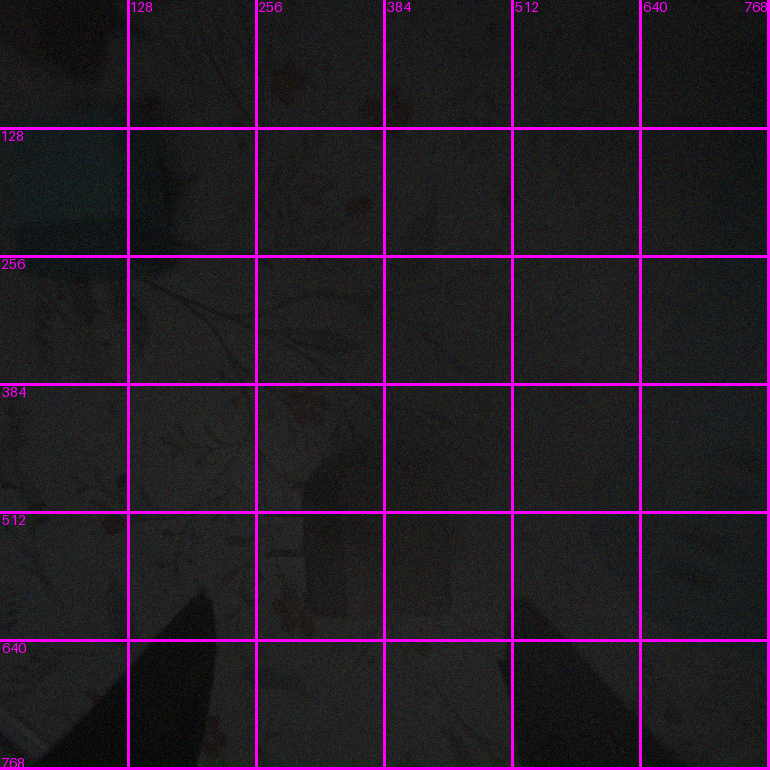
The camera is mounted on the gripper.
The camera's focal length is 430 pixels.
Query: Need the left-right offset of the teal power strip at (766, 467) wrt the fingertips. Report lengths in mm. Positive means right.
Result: +106
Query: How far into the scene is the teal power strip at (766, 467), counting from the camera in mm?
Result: 110
